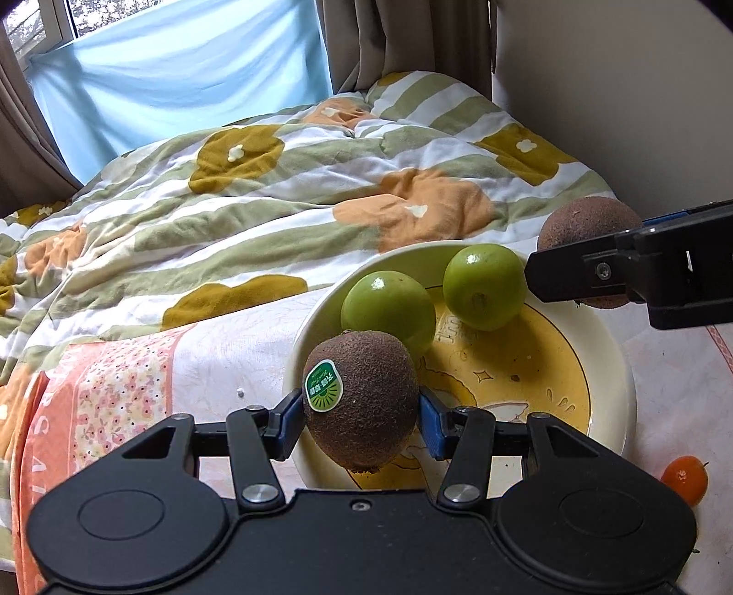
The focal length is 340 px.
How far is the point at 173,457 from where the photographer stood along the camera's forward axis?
0.231 ft

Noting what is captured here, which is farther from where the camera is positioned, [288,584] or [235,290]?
[235,290]

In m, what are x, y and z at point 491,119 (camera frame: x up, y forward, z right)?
(0.530, 0.750, 0.349)

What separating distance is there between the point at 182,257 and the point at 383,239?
39.0 centimetres

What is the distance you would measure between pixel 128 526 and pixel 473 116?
3.255 feet

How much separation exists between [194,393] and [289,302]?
10.5 centimetres

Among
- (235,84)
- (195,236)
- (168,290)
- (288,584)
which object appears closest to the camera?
(288,584)

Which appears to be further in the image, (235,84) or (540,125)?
(235,84)

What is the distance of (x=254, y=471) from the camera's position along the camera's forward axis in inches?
2.77

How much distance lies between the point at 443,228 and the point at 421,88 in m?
0.582

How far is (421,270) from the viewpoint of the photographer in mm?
228

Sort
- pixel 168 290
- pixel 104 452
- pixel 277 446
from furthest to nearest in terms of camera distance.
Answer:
pixel 168 290
pixel 104 452
pixel 277 446

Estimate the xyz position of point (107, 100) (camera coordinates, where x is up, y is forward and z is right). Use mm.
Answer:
(852, 843, -990)

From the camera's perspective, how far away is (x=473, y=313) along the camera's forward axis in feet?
0.636

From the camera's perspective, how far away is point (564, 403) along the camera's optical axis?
0.581ft

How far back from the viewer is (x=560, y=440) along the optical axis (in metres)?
0.083

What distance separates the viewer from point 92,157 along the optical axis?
980 millimetres

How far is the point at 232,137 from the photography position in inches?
29.18

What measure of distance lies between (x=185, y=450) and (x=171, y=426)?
0.015m

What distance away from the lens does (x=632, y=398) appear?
0.144m

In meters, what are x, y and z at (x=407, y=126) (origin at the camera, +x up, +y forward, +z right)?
(0.439, 0.689, 0.106)

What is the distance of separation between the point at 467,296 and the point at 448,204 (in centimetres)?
42.8
